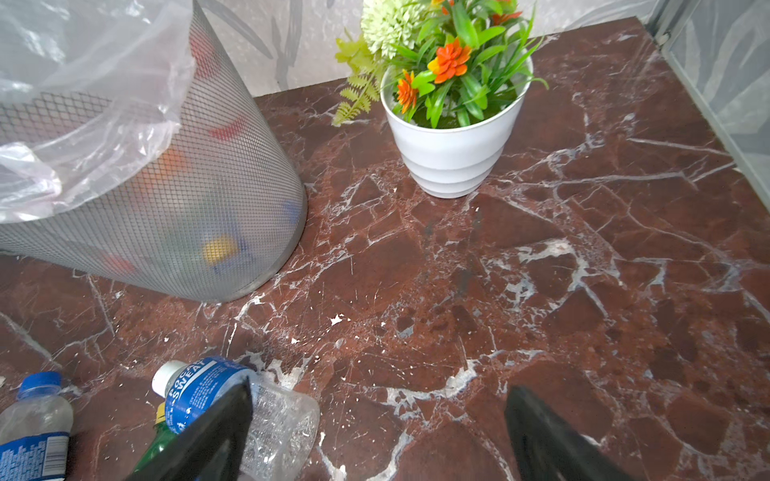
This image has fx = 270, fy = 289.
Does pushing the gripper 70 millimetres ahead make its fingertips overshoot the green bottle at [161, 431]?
No.
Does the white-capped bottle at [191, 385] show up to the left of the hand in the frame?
Yes.
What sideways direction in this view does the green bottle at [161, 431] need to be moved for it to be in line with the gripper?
Right.
